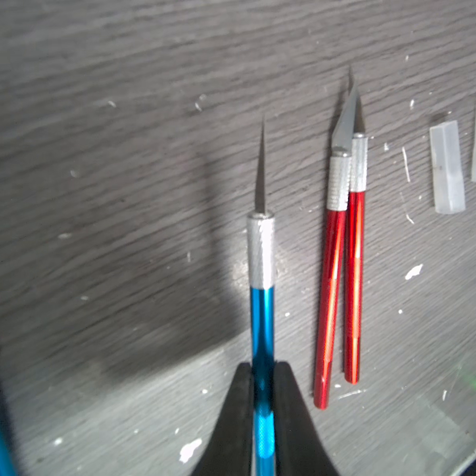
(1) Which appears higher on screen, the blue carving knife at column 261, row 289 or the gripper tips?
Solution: the blue carving knife at column 261, row 289
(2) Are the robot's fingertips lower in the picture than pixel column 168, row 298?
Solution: yes
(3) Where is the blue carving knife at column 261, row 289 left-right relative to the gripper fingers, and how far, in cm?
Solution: 0.1cm right
